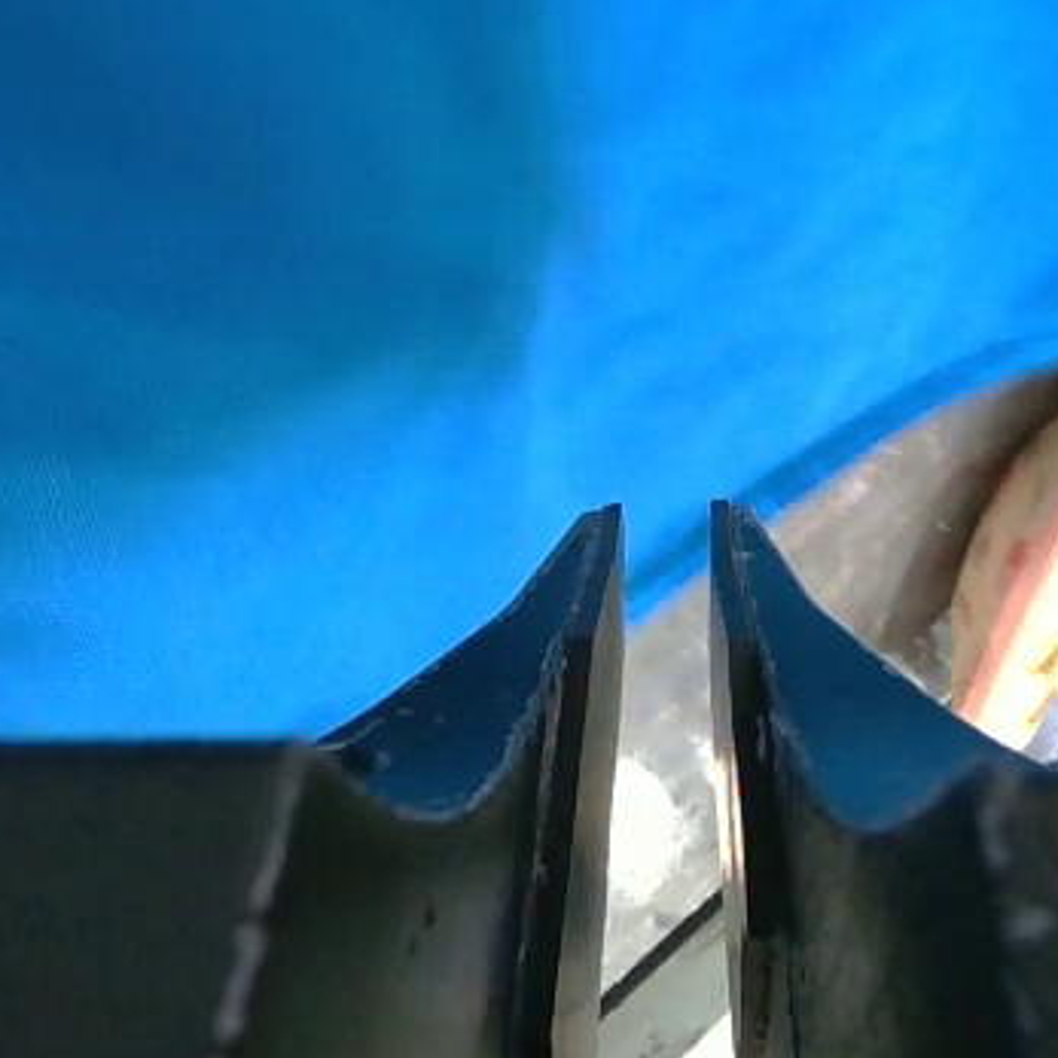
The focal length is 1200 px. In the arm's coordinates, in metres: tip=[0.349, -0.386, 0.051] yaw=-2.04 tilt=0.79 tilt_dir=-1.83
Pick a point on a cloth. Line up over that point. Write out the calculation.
Cloth: pixel (309, 120)
Going straight down, the gripper lands at: (475, 392)
Error right in the picture: about -0.016 m
Error up in the picture: about 0.050 m
Picture right, in the arm's axes = (cos(yaw), sin(yaw)) = (cos(-2.04), sin(-2.04)) = (-0.452, -0.892)
Picture up, in the arm's axes = (-sin(yaw), cos(yaw)) = (0.892, -0.452)
Move = error right * picture right + error up * picture up = -0.016 * (-0.452, -0.892) + 0.050 * (0.892, -0.452) = (0.052, -0.008) m
Goal = tip + move = (0.349, -0.386) + (0.052, -0.008) = (0.401, -0.394) m
Distance to move = sqrt(0.052^2 + (-0.008)^2) = 0.053 m
Lined up before the move (within 0.02 m)? 0.053 >= 0.02, so no
